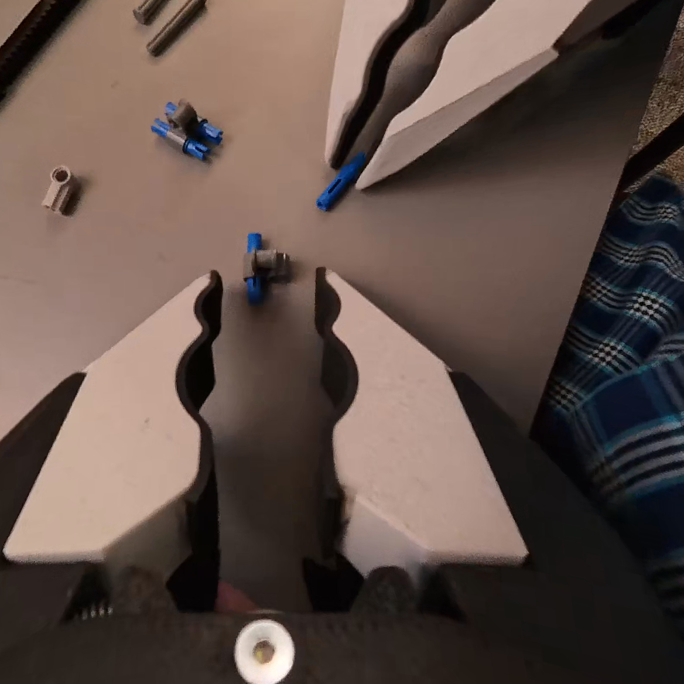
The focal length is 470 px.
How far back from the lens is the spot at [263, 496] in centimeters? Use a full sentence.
Measured from the camera, the spot at [263, 496] is 14.3 centimeters away.
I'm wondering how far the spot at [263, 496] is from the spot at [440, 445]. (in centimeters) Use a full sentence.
Measured in 3D, the distance from the spot at [440, 445] to the spot at [263, 496] is 7.9 centimeters.
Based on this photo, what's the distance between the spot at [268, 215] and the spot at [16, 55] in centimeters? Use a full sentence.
The direct distance between the spot at [268, 215] and the spot at [16, 55] works out to 11.9 centimeters.
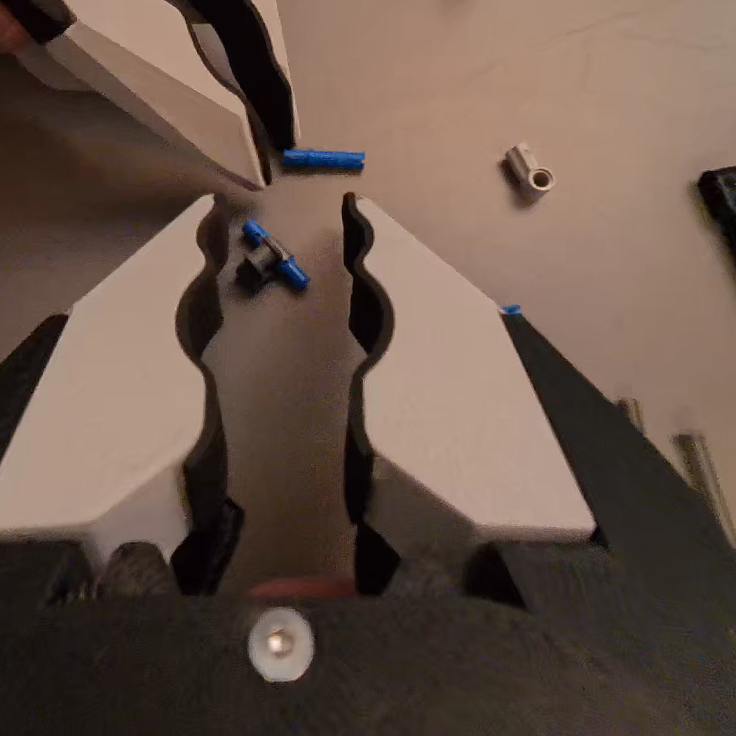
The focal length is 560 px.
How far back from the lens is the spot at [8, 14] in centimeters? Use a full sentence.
Measured from the camera, the spot at [8, 14] is 9.6 centimeters away.
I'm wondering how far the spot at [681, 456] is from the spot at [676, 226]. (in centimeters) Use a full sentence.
Measured in 3D, the distance from the spot at [676, 226] to the spot at [681, 456] is 6.3 centimeters.
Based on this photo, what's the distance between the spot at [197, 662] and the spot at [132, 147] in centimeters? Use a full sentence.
The direct distance between the spot at [197, 662] and the spot at [132, 147] works out to 14.6 centimeters.
